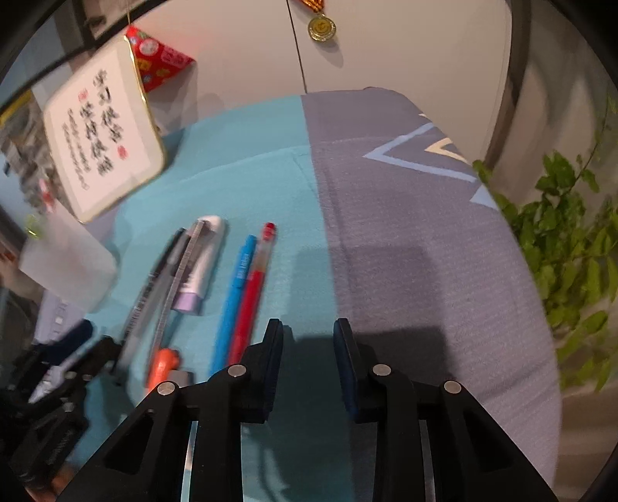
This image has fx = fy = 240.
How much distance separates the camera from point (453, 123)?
Maybe 46.1 cm.
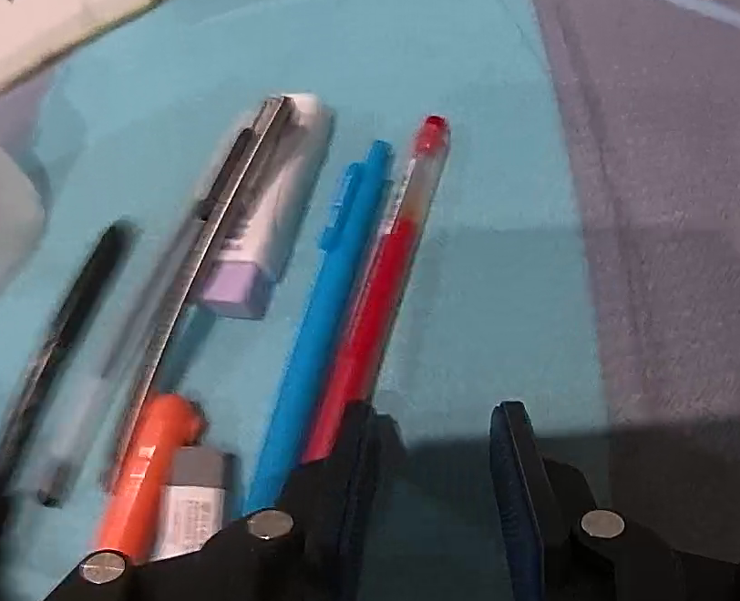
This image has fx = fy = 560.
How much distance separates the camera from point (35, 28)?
Maybe 26.1 cm.
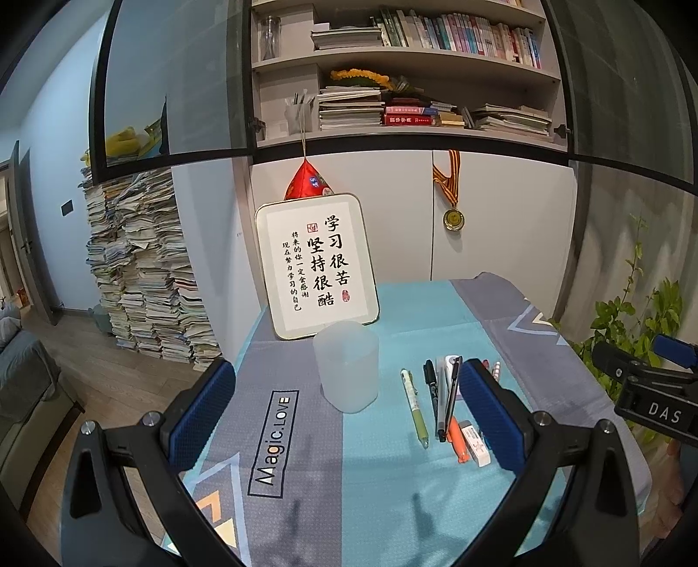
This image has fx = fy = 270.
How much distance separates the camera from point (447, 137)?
Maybe 62.7 cm.
